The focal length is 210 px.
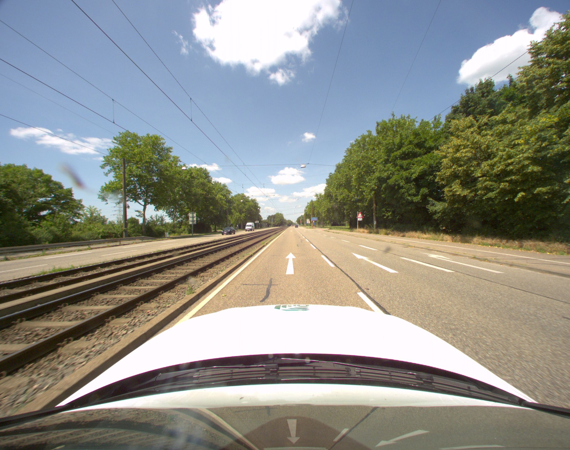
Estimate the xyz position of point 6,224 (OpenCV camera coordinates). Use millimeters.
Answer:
(-26258, 61, 19790)

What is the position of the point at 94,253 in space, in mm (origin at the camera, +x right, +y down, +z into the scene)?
(-14461, 2216, 15848)

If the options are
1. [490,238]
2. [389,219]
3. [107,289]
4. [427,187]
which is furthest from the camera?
[389,219]

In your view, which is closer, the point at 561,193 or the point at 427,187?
the point at 561,193

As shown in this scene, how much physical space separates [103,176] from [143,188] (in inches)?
268

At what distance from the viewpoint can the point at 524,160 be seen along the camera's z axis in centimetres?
944

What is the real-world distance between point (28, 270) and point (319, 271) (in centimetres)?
1275

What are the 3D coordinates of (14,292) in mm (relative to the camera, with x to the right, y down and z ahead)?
(-7053, 1743, 5476)

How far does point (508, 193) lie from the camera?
35.9 ft

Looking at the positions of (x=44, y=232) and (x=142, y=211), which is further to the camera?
(x=142, y=211)

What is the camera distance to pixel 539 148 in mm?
9810

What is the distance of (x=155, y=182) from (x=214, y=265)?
3312cm

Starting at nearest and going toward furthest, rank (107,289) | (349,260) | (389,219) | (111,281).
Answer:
(107,289) → (111,281) → (349,260) → (389,219)

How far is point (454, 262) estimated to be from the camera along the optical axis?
8307mm

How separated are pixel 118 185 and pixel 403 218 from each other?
39.9m

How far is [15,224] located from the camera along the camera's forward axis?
1749 cm

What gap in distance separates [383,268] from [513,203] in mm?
9618

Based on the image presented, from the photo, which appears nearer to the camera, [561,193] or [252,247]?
[561,193]

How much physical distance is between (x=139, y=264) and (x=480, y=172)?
58.6ft

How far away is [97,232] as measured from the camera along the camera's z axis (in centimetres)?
2652

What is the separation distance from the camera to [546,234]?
1078 cm

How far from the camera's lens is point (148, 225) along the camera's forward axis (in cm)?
3716

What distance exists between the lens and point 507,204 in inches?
449
